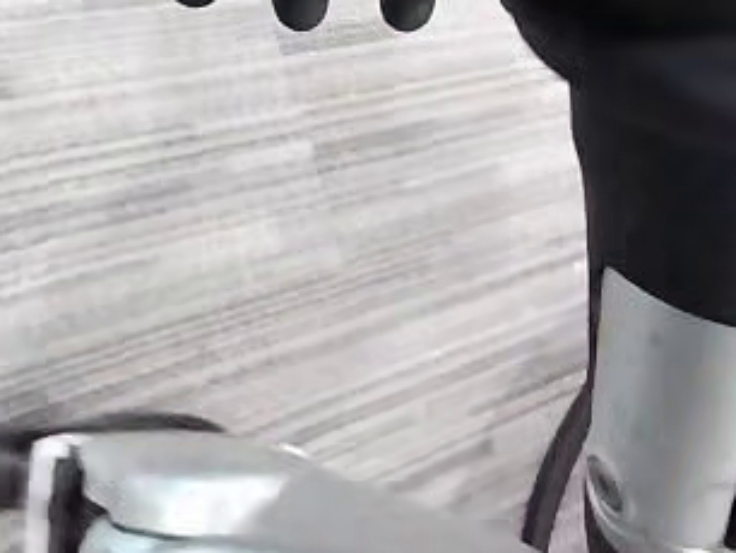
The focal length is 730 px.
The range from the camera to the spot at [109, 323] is 57.7 centimeters.
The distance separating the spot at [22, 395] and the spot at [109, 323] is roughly 7.7 centimeters.
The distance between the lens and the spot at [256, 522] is 21.7 centimeters.
